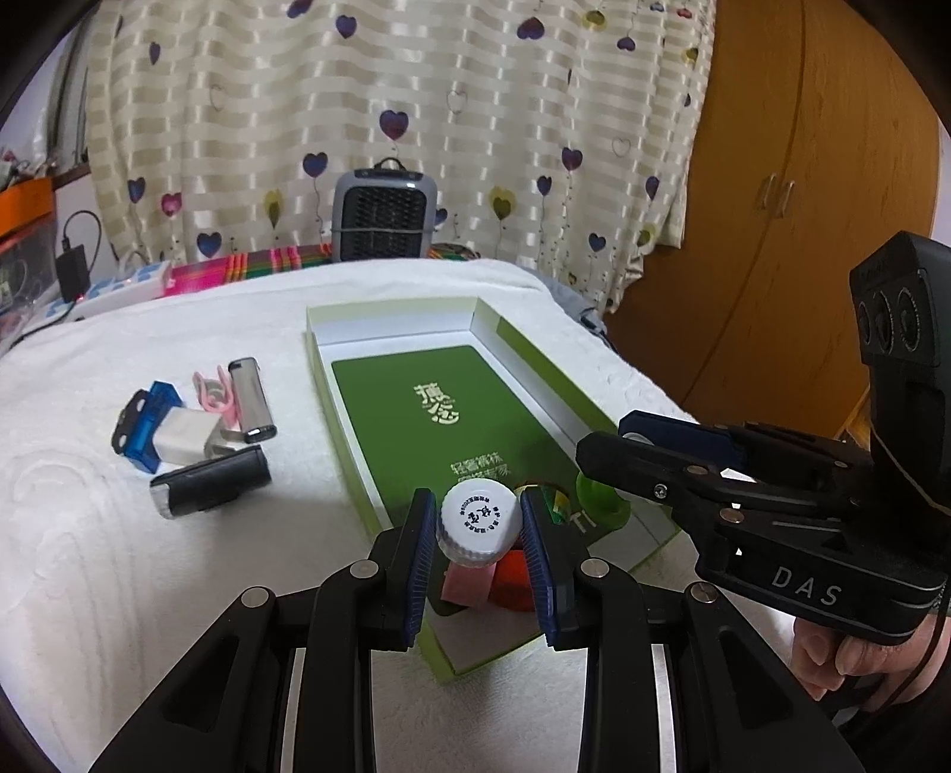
1. Would cropping away the right half of the photo leave the wooden wardrobe located at (711,317) in it?
No.
2. Viewed from the camera, which direction does the white bottle cap located at (480,516) move if it trades places with the wooden wardrobe located at (711,317): left or right?
Right.
3. If the small grey heater located at (384,210) were put where the white bottle cap located at (480,516) is and the white bottle cap located at (480,516) where the small grey heater located at (384,210) is, would the white bottle cap located at (480,516) be moving away from the camera?
Yes.
4. If the rule is 'grab the small grey heater located at (384,210) unless it is closer to the camera than the white bottle cap located at (480,516)', should the small grey heater located at (384,210) be grabbed?
Yes.
